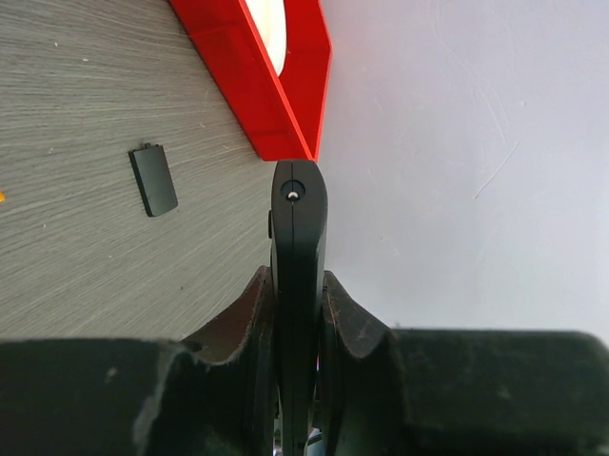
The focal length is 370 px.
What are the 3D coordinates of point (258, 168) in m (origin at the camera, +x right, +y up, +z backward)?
(-0.066, 0.086, -0.524)

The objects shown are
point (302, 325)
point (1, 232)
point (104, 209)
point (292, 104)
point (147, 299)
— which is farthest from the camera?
point (292, 104)

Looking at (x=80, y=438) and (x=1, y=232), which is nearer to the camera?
(x=80, y=438)

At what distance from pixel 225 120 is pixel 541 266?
603 mm

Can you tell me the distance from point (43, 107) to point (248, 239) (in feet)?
0.927

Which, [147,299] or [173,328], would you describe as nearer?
[147,299]

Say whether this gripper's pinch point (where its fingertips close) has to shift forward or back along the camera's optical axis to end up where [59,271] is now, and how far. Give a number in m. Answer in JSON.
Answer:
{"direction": "forward", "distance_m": 0.084}

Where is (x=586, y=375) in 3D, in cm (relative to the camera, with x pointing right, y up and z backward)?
(2.5, -1.3, -3.2)

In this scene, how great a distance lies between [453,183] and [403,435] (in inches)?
27.22

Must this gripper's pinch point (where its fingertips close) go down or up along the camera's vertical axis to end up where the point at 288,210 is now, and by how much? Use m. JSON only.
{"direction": "up", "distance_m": 0.023}

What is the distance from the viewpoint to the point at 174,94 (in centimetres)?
35.4

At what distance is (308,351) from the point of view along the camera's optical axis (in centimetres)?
10.5

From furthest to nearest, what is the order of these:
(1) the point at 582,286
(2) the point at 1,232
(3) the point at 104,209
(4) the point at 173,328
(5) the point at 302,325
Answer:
(1) the point at 582,286
(4) the point at 173,328
(3) the point at 104,209
(2) the point at 1,232
(5) the point at 302,325

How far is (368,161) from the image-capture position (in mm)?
701

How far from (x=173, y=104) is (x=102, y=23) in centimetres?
8.8

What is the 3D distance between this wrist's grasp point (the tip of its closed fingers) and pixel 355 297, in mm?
677

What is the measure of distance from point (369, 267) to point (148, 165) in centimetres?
54.7

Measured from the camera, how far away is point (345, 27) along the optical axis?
0.638 meters

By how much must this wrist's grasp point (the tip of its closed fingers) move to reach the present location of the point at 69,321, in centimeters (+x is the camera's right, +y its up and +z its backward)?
(-14.8, -4.1, -8.9)

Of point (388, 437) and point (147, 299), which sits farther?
point (147, 299)

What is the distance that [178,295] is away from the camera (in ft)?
1.122

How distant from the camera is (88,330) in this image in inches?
9.86

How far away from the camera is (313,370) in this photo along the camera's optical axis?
0.111 m

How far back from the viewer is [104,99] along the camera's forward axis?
0.900 feet

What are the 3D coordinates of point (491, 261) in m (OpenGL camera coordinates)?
(0.347, -0.059, -0.693)

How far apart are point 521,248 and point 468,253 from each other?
3.54 inches

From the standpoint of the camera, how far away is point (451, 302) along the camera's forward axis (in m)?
0.743
